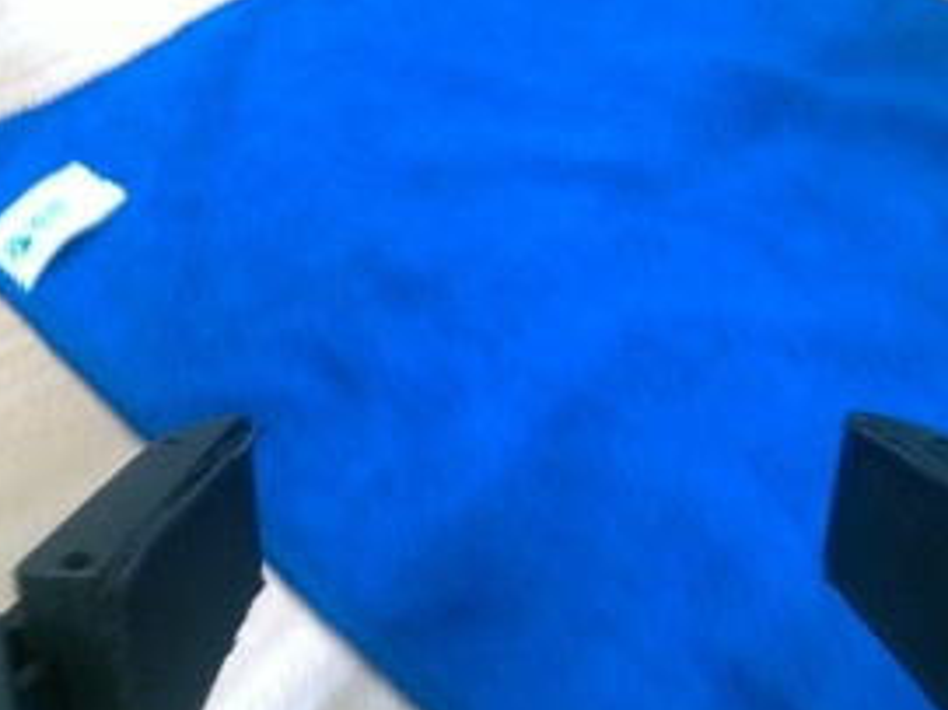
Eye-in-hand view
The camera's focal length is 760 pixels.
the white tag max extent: 0.035 meters
